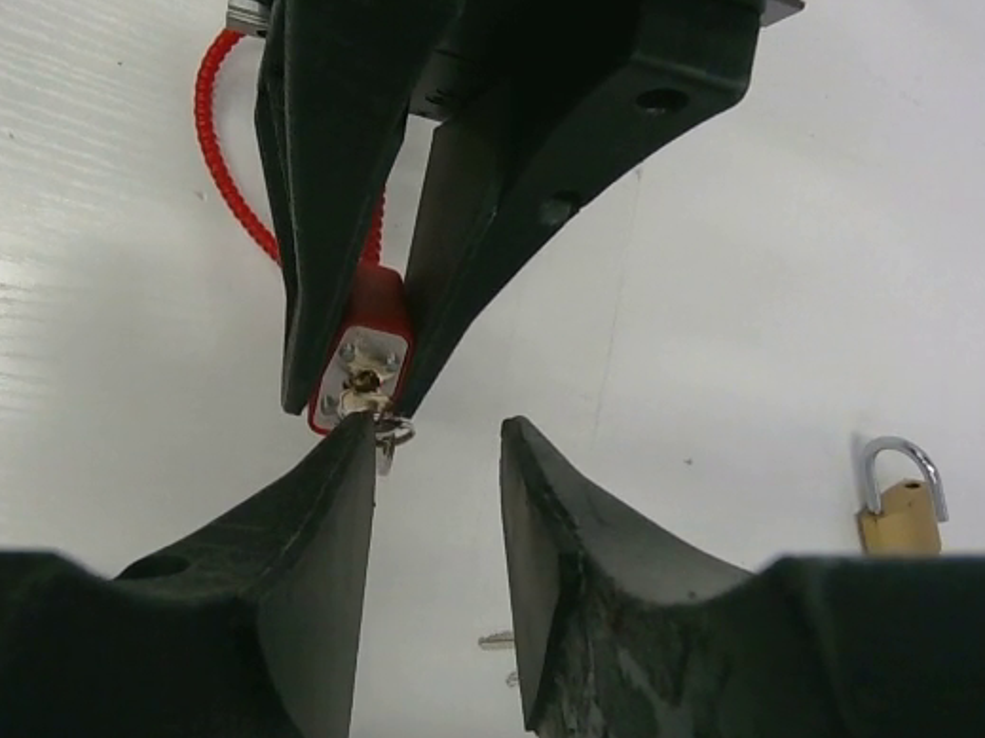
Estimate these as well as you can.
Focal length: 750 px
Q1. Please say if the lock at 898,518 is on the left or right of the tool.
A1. Right

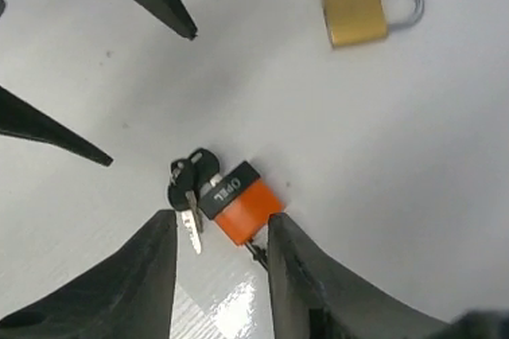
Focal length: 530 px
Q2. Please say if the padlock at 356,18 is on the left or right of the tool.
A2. Right

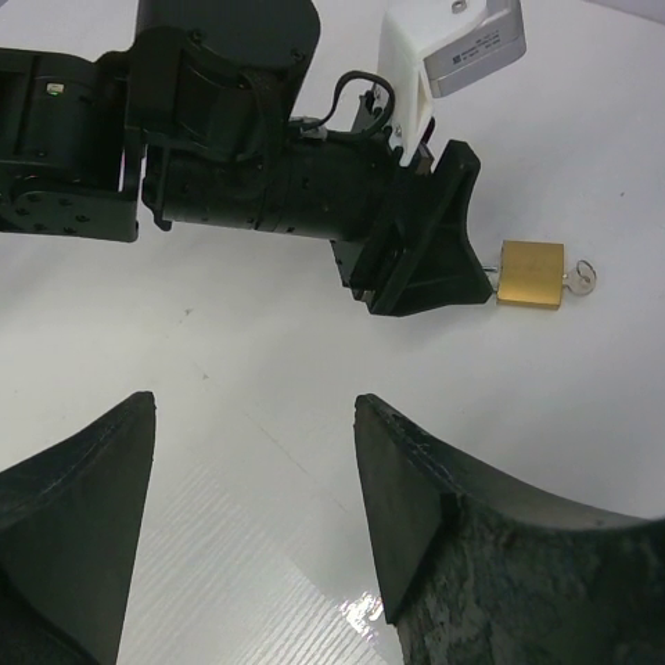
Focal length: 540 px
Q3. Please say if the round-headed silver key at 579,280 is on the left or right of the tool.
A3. Right

